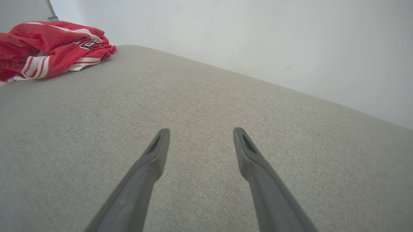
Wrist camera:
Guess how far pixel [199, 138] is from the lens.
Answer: The camera is 21.4 centimetres from pixel [199, 138].
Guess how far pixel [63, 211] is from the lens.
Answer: The camera is 15.9 centimetres from pixel [63, 211].
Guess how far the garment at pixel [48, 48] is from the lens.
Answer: The camera is 32.5 centimetres from the garment at pixel [48, 48].
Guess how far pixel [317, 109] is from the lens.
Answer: The camera is 29.2 centimetres from pixel [317, 109].
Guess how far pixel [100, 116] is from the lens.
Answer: The camera is 24.2 centimetres from pixel [100, 116].
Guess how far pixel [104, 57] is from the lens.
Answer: The camera is 39.3 centimetres from pixel [104, 57].
